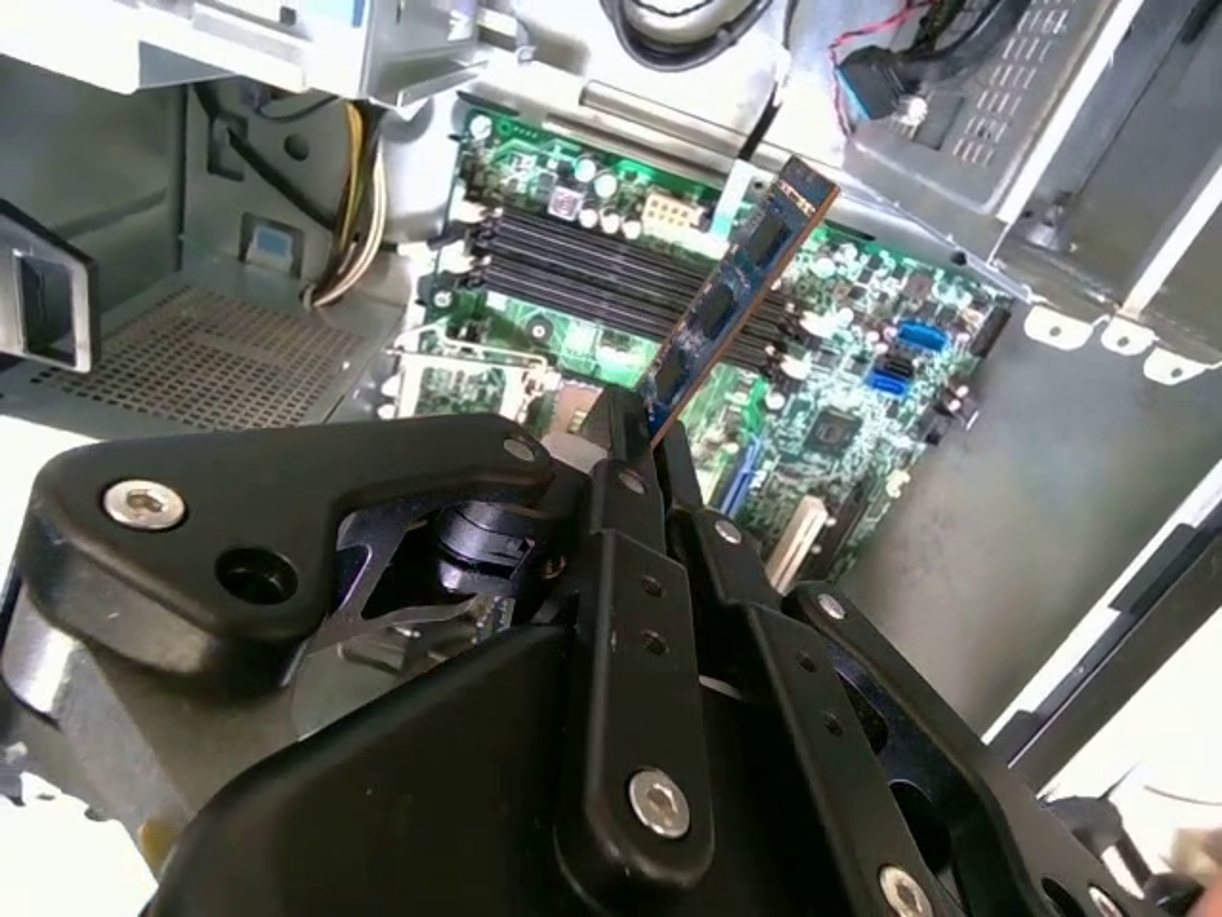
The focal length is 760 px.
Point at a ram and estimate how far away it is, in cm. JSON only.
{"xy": [739, 304], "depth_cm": 14.1}
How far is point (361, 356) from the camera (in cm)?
28.9
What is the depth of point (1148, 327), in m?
0.191
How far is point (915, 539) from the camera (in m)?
0.362
